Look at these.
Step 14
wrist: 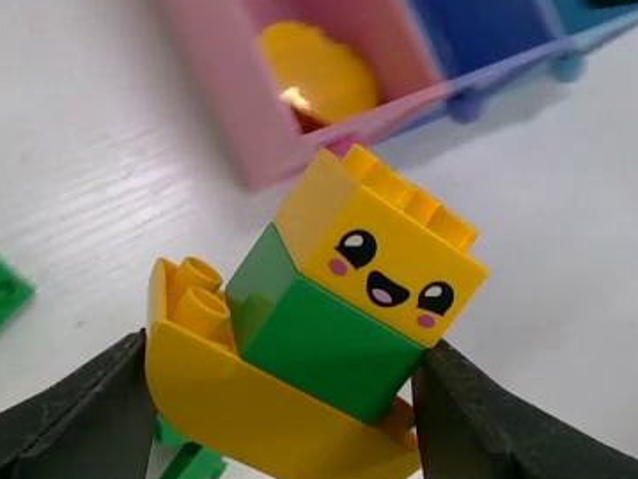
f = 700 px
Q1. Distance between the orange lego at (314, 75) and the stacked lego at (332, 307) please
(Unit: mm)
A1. Approx. 209 millimetres

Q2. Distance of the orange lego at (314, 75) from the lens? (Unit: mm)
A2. Approx. 317 millimetres

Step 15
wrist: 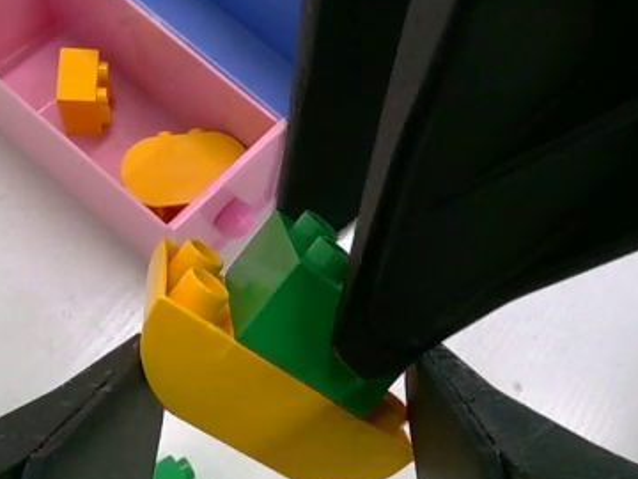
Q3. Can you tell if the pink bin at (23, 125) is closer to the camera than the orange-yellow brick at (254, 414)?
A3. No

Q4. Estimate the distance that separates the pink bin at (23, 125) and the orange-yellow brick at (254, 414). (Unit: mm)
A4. Approx. 246 millimetres

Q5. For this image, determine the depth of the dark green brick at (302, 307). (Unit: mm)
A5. Approx. 125 millimetres

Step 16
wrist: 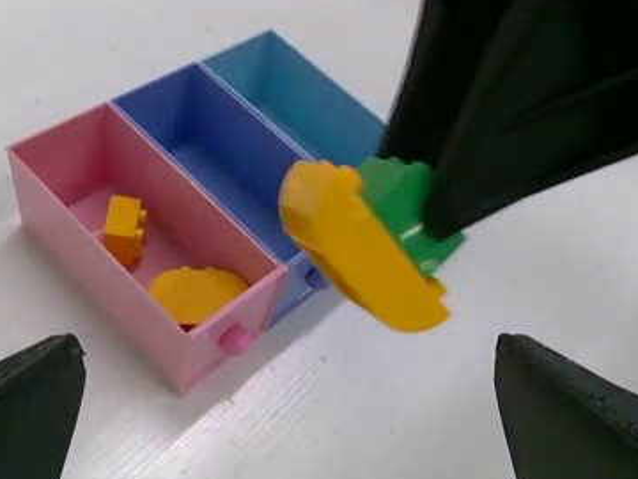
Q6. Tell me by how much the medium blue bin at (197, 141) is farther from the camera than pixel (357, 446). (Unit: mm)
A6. Approx. 112 millimetres

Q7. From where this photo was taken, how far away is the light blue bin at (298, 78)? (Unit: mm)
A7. Approx. 534 millimetres

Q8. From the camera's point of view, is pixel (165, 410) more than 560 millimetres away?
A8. No

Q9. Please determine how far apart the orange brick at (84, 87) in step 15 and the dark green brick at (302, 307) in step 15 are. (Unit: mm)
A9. Approx. 267 millimetres

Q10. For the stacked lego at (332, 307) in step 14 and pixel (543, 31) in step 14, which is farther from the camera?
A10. Pixel (543, 31) in step 14

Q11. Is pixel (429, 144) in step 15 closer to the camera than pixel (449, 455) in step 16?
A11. Yes

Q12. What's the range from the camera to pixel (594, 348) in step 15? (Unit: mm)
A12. Approx. 372 millimetres

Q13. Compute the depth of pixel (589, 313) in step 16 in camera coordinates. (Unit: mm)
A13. Approx. 533 millimetres

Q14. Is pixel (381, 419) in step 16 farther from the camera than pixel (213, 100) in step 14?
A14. Yes

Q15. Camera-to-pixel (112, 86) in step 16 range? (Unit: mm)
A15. Approx. 558 millimetres

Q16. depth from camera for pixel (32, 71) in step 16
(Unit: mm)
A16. Approx. 546 millimetres

